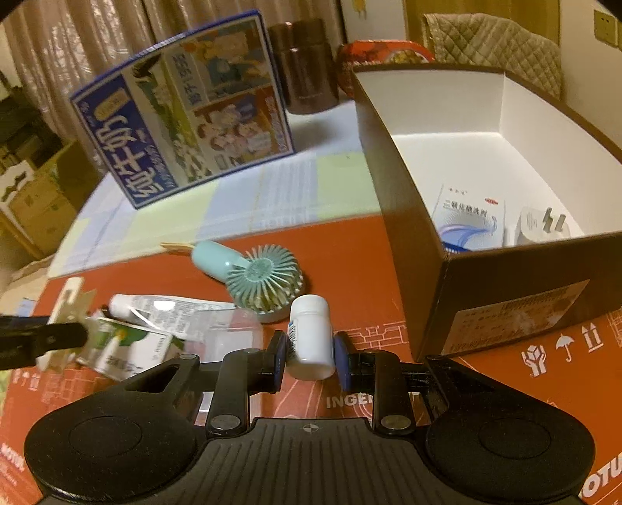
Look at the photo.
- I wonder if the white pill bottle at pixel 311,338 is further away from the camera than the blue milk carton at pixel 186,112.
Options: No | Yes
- No
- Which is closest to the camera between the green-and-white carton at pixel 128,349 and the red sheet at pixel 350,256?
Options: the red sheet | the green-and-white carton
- the green-and-white carton
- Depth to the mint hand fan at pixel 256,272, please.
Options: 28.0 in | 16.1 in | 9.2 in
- 9.2 in
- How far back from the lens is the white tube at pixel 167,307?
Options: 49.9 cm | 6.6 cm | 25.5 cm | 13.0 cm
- 25.5 cm
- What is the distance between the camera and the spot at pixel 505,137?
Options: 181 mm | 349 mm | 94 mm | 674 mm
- 349 mm
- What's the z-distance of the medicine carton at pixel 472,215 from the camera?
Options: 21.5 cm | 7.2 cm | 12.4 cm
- 21.5 cm
